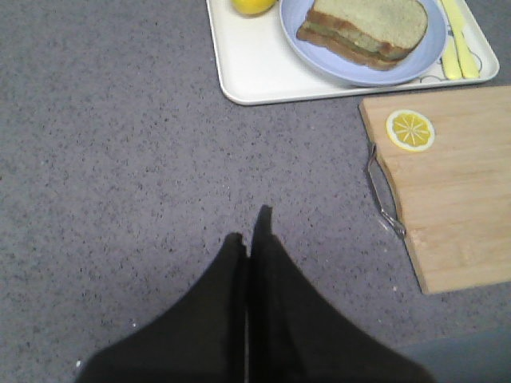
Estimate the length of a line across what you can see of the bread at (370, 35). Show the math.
True span ≈ 15.7 cm
Edges: (297, 35), (423, 35)
Apparent span = 423 - 297 = 126 px
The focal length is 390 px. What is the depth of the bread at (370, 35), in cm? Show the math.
Distance = focal length × true span / apparent span = 390 × 15.7 / 126 = 48.6 cm
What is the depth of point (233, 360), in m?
0.07
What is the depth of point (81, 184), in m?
0.42
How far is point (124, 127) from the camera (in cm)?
45.7
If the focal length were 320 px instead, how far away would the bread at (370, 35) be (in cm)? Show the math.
Distance = focal length × true span / apparent span = 320 × 15.7 / 126 = 39.9 cm
